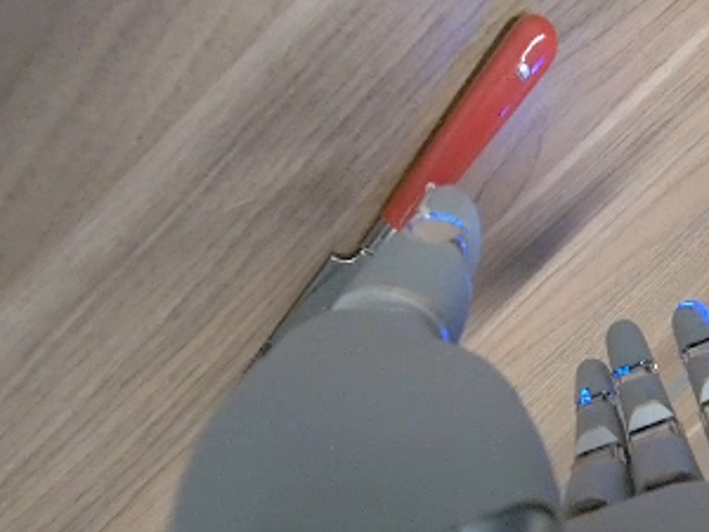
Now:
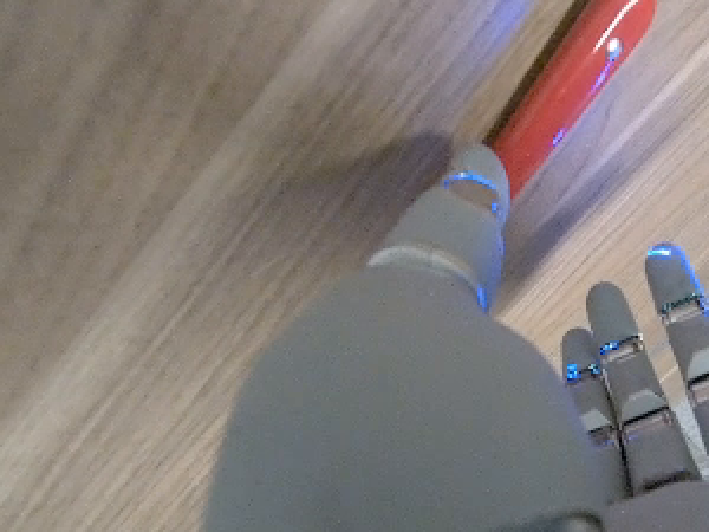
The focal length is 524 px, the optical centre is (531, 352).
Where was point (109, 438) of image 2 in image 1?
[86, 337]
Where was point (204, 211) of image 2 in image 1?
[190, 141]
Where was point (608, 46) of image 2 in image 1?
[521, 68]
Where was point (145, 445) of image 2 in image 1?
[115, 357]
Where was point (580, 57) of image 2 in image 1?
[501, 74]
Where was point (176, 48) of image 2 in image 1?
[182, 7]
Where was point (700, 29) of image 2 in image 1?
[617, 86]
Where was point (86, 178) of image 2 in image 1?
[105, 90]
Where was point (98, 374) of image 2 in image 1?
[87, 267]
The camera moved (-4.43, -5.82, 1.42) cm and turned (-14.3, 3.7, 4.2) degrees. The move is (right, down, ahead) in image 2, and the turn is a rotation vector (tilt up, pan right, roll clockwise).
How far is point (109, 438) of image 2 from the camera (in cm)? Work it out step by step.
Match in image 1: (86, 337)
Lens distortion: small
With the camera's turn undone = (86, 337) rotated by (14.3, -3.7, -4.2) degrees = (3, 235)
Disparity in y = 235 − 438 = -203 px
Pixels from centre = 235 − 352 = -117 px
Depth = (focal length × move down − pixels from centre × move ahead) / disparity = (524 × (-5.82) − (-117) × 1.42) / (-203) = (-3049.68 − (-166.14)) / (-203) = -2883.54 / (-203) = 14.2 cm
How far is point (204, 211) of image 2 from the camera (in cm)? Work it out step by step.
Match in image 1: (190, 141)
Lens distortion: small, but non-square pixels can throw off triangulation
Depth ≈ 11.9 cm
